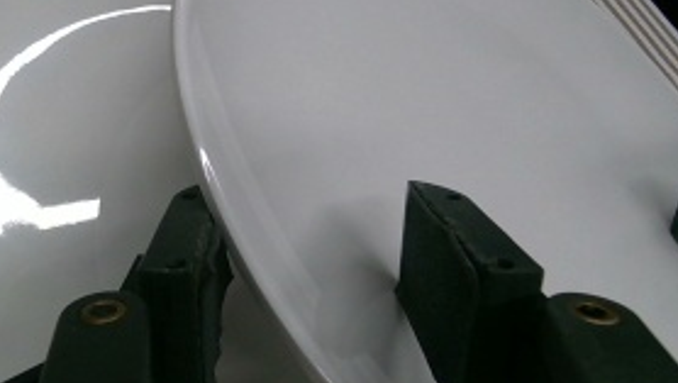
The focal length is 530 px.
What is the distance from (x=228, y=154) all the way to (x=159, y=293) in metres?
0.030

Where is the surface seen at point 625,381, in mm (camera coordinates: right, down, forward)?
(30, 20, 59)

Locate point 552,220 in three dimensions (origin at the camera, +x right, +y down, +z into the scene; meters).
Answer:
(0.060, 0.008, 0.158)

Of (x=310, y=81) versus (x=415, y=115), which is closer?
(x=310, y=81)

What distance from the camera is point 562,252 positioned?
0.151 meters

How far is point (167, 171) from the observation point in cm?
13.5

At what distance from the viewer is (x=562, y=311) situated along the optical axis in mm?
71

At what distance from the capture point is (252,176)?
9.3 centimetres

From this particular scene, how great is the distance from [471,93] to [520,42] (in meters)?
0.042

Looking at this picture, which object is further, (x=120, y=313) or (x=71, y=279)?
(x=71, y=279)

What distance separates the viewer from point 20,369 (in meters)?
0.089

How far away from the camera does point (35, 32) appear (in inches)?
4.92

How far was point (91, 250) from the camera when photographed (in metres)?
0.114

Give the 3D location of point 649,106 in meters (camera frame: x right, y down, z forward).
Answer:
(0.110, -0.030, 0.204)

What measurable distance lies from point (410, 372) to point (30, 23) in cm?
12.0

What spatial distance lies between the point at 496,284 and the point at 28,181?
100 millimetres

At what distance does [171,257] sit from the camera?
71 millimetres

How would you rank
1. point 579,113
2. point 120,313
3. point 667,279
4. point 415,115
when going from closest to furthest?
1. point 120,313
2. point 415,115
3. point 667,279
4. point 579,113

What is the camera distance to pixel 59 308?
105mm

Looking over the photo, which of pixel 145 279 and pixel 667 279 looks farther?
pixel 667 279

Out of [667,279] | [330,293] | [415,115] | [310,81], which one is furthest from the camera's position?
[667,279]

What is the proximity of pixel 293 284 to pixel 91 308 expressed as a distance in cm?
3.6

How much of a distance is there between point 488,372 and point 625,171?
14.0 cm
